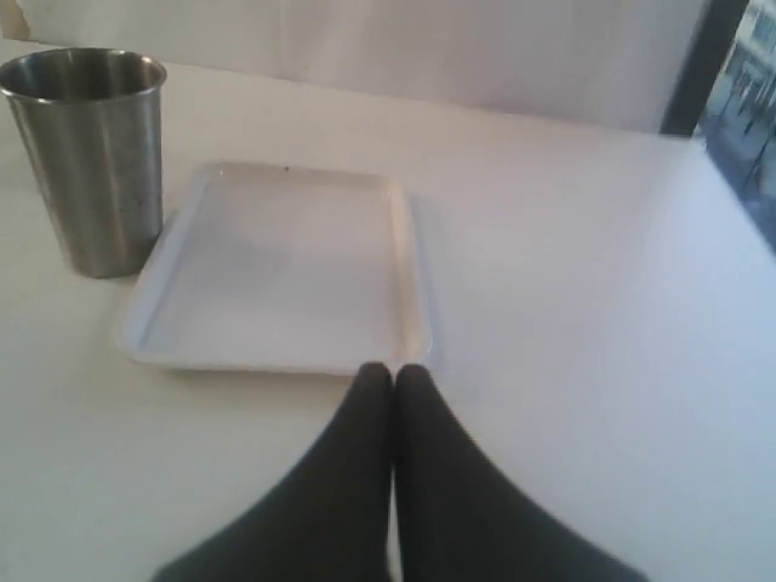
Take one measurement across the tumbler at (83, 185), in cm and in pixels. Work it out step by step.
Real size ≈ 14.0 cm
Endpoints: (83, 49), (83, 274)
Size in the image = 274 - 49 = 225 px
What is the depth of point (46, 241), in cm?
41.6
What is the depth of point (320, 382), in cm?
34.2
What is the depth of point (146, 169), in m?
0.357
